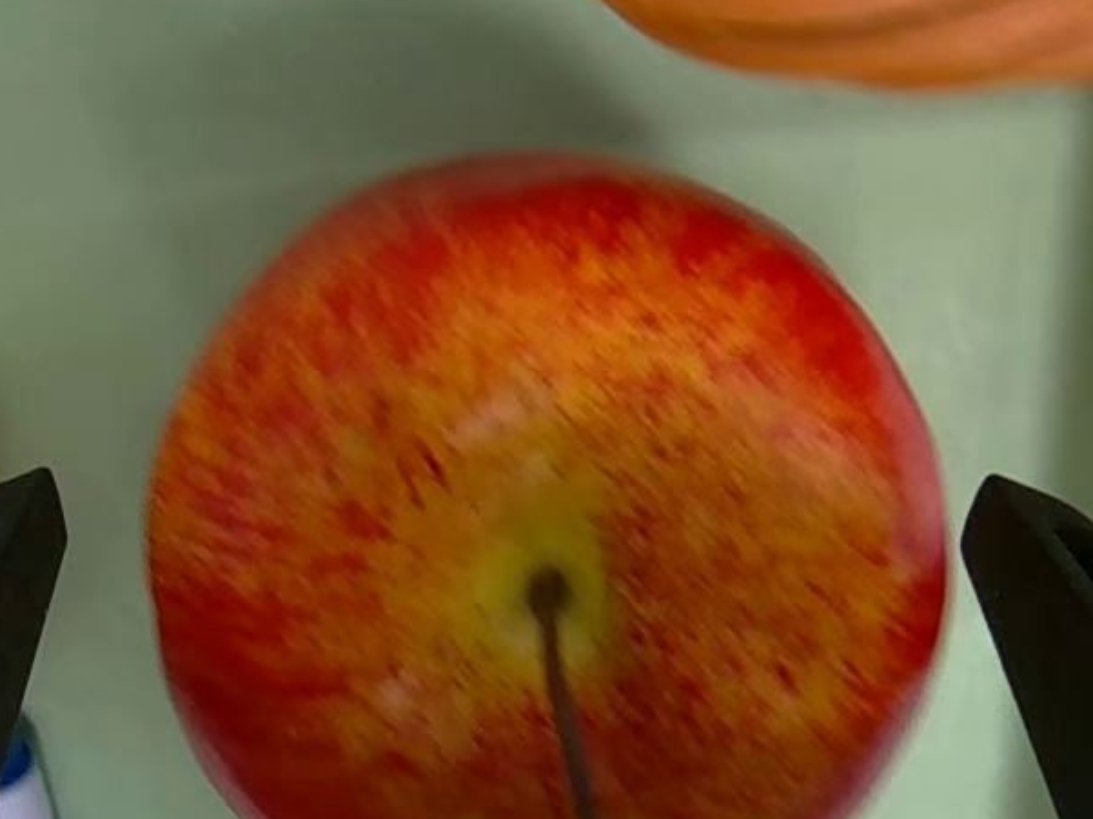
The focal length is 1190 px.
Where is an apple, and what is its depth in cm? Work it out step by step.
Location: (547, 520)
Edge pixels: (204, 352), (891, 745)
Apparent span = √((891 - 204)² + (745 - 352)²) = 791 px
Physical span ≈ 6.7 cm
Distance = focal length × physical span / apparent span = 1190 × 6.7 / 791 = 10.1 cm
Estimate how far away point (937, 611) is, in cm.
10.0
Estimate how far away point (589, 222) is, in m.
0.092
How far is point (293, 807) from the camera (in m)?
0.105
